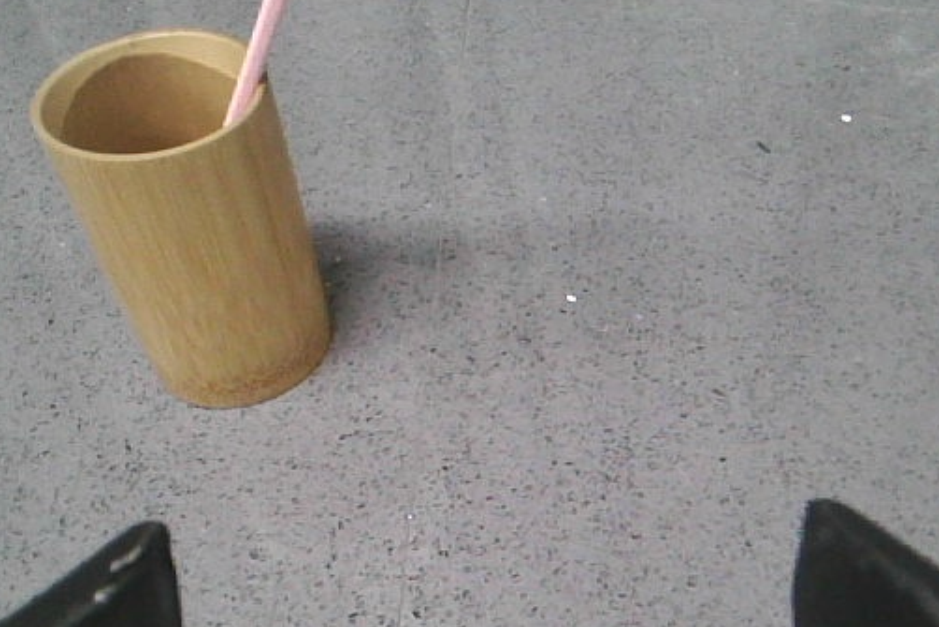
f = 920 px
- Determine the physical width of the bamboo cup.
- 76 mm
